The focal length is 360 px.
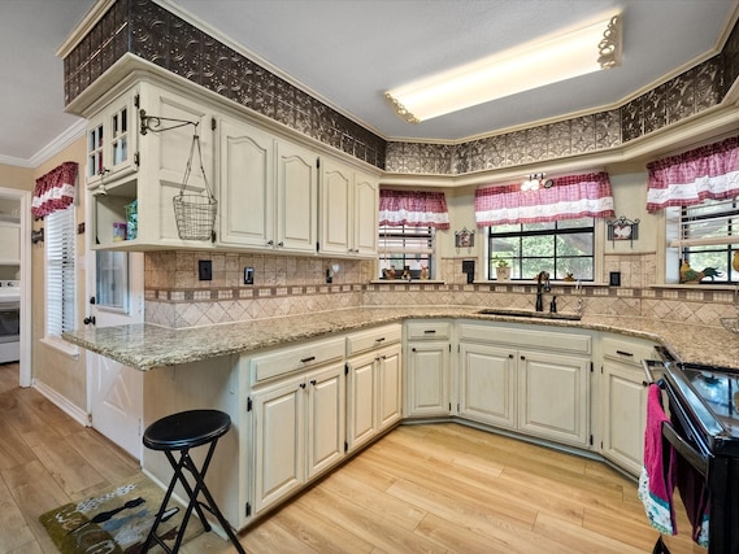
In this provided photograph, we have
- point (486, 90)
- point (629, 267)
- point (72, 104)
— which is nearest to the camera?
point (72, 104)

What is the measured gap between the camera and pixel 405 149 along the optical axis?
339 centimetres

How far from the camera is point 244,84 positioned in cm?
210

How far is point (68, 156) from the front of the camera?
3.15 meters

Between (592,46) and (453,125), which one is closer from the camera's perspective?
(592,46)

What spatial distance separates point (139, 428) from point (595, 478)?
116 inches

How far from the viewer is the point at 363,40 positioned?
1.98 m

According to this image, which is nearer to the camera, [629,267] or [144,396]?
[144,396]

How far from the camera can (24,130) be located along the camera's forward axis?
300 centimetres

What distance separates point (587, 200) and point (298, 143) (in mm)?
2354

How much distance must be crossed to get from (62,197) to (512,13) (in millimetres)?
3525

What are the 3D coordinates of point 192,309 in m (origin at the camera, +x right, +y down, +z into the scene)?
(-1.06, 0.19, 2.13)

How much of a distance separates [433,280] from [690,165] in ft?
6.73

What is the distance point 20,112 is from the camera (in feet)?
8.86

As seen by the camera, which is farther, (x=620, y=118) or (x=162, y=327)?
(x=620, y=118)

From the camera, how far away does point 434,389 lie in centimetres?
296

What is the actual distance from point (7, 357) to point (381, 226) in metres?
5.55

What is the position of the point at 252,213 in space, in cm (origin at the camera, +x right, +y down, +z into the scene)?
(-70, -38, 213)

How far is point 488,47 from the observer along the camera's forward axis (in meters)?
2.04

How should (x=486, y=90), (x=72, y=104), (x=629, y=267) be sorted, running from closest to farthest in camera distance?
(x=72, y=104)
(x=486, y=90)
(x=629, y=267)

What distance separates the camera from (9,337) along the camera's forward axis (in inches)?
193

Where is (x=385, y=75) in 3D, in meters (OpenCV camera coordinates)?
(0.10, -1.31, 2.33)

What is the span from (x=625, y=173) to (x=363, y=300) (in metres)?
2.42
